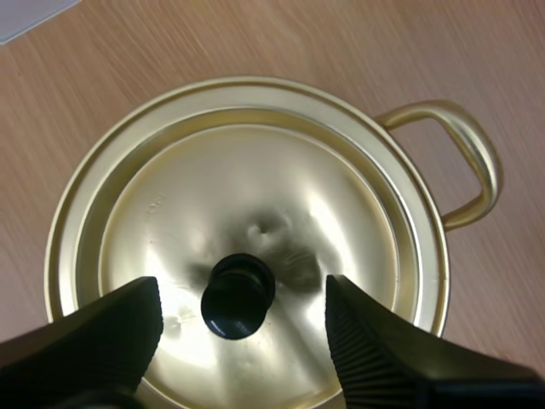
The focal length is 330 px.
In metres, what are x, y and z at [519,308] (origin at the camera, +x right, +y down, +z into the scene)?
(0.153, 0.067, 0.208)

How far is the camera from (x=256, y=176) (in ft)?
0.470

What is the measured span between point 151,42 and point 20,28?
0.081 m

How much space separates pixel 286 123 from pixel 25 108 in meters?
0.178

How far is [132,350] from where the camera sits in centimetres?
10.4

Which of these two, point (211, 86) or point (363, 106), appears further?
point (363, 106)

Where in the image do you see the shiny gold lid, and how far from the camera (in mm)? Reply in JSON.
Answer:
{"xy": [255, 196], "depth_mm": 143}

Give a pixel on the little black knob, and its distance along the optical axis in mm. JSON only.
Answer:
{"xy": [237, 296], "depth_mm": 114}

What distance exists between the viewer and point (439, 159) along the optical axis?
204 mm

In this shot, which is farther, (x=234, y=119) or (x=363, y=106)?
(x=363, y=106)

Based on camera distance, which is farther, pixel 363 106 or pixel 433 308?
pixel 363 106

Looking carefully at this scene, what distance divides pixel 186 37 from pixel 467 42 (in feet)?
0.570

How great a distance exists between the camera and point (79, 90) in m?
0.207

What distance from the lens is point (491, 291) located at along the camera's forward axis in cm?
20.8

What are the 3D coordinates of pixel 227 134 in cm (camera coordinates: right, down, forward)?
(-2.2, -3.0, 14.3)

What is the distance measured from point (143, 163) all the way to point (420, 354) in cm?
12.7

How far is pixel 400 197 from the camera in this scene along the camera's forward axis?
5.39 inches

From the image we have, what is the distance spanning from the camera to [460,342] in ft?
0.688

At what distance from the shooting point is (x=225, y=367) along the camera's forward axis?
145 millimetres

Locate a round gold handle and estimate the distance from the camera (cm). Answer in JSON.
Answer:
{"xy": [483, 158], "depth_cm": 11.2}
